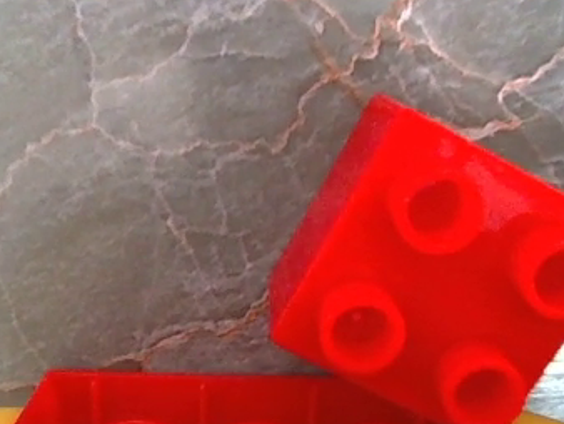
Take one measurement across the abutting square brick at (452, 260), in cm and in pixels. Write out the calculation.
Physical size ≈ 2.9 cm
Opposite edges: (379, 393), (507, 162)
Size in the image = √((507 − 379)² + (393 − 162)²) = 264 px
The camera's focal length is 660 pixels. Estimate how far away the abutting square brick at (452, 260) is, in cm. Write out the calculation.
Depth = focal length × physical size ÷ size in the image = 660 × 2.9 ÷ 264 = 7.2 cm
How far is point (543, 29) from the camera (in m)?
0.086
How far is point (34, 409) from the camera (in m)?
0.086
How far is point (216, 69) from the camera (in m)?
0.089
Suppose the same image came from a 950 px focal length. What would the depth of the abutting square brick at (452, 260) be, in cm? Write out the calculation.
Depth = focal length × physical size ÷ size in the image = 950 × 2.9 ÷ 264 = 10.4 cm
